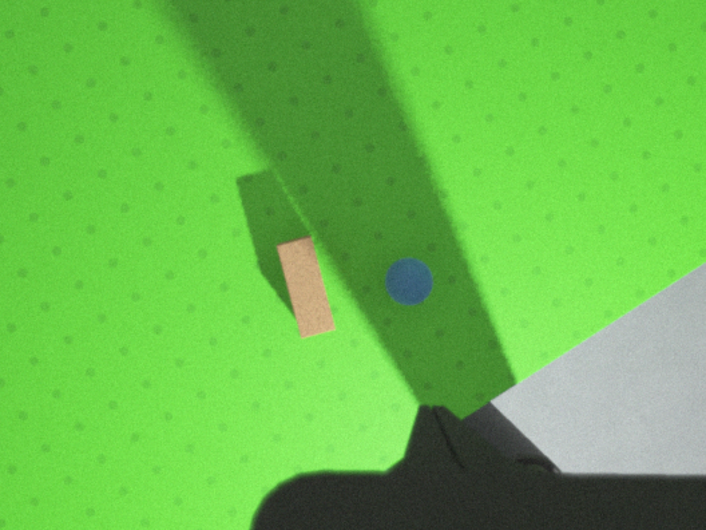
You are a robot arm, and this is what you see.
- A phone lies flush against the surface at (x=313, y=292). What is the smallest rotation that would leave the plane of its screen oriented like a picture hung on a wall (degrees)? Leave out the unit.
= 90
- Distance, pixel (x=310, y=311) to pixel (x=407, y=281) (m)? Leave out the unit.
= 0.088
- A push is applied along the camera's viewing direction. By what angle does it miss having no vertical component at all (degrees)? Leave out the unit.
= 83
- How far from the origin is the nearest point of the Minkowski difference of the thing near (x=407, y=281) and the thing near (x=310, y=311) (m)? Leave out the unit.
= 0.054
